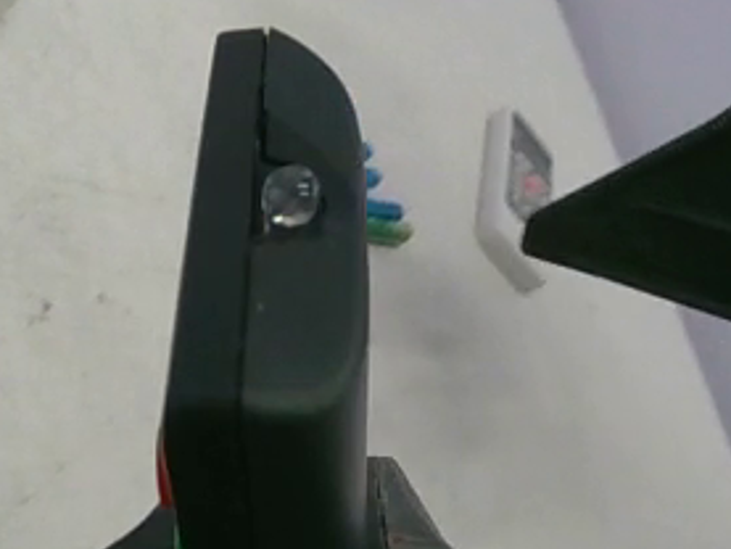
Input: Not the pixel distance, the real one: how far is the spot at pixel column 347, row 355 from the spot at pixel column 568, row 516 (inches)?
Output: approx. 18.9 inches
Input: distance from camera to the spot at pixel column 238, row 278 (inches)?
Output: approx. 3.0 inches
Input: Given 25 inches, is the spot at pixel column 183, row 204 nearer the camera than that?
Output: yes
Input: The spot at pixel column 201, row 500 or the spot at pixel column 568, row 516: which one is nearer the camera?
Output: the spot at pixel column 201, row 500
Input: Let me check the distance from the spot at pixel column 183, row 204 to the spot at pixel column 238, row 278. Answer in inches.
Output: approx. 12.3 inches
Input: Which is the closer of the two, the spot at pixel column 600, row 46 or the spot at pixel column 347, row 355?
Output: the spot at pixel column 347, row 355
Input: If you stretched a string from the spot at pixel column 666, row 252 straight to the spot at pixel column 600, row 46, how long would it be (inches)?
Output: approx. 26.8 inches
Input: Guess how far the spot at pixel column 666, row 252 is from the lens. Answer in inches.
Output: approx. 11.8 inches
